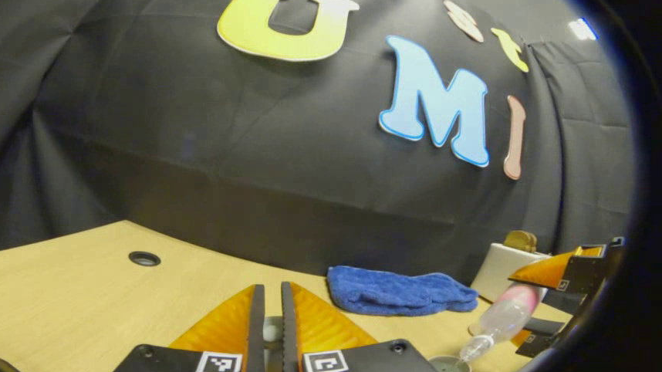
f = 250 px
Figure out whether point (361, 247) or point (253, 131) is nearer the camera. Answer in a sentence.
That's point (253, 131).
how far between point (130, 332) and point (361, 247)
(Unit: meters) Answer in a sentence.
It comes to 0.469 m.
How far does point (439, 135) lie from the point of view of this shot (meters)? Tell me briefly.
About 0.565 m.
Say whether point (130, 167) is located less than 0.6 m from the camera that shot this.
yes
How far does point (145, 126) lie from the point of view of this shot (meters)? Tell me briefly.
0.392 m, roughly.
